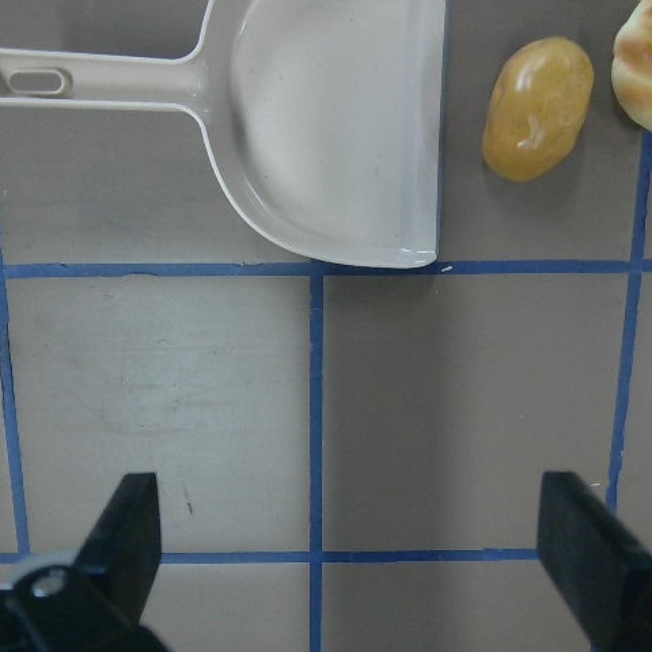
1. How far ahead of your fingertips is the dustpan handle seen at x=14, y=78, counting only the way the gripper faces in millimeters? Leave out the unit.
252
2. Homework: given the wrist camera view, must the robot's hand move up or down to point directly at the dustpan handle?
up
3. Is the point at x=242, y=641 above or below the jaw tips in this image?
below
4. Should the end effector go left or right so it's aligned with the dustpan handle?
left
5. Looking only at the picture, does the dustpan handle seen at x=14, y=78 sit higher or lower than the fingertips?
higher
